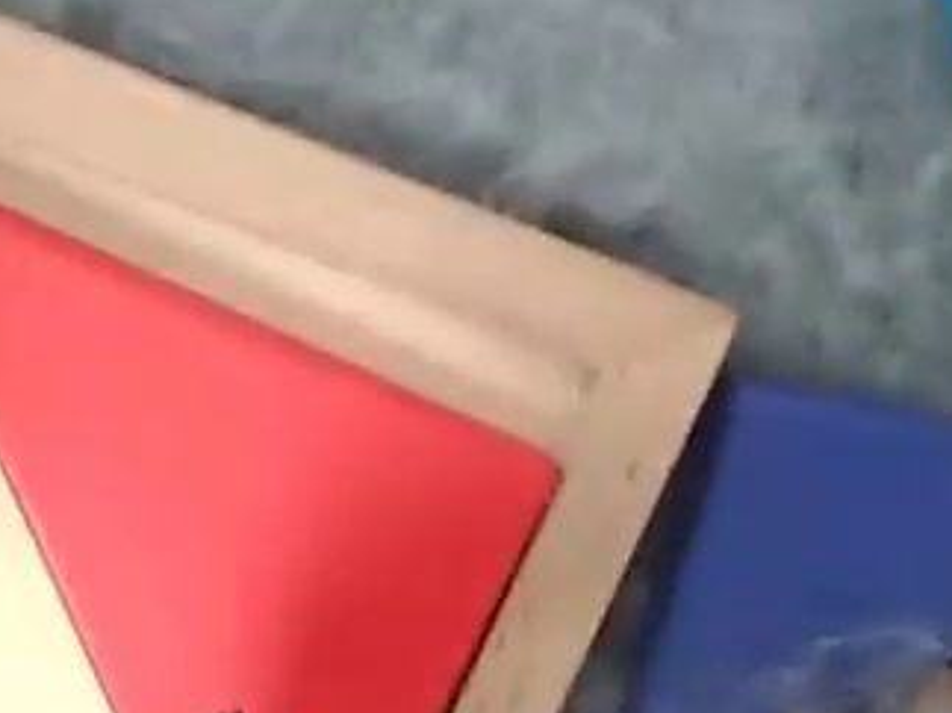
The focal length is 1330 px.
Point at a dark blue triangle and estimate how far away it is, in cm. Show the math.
Location: (850, 543)
Edge pixels: (758, 384), (917, 673)
Size in the image = sqrt((917 - 758)**2 + (673 - 384)**2) = 330 px
Real size ~ 3.1 cm
Distance from the camera = focal length * real size / size in the image = 1330 * 3.1 / 330 = 12.5 cm
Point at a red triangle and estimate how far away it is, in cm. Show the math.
Location: (281, 537)
Edge pixels: (69, 603), (469, 421)
Size in the image = sqrt((469 - 69)**2 + (603 - 421)**2) = 439 px
Real size ~ 4.5 cm
Distance from the camera = focal length * real size / size in the image = 1330 * 4.5 / 439 = 13.6 cm
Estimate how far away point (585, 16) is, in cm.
12.6
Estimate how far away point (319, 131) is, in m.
0.130
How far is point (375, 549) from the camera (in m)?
0.134
